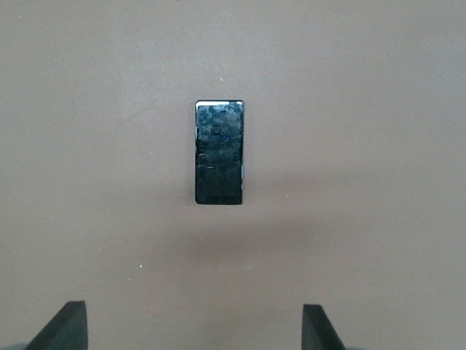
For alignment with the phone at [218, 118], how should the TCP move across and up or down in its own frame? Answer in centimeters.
right by 0.9 cm, up by 10.5 cm

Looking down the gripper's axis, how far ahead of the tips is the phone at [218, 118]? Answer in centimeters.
39.3 cm

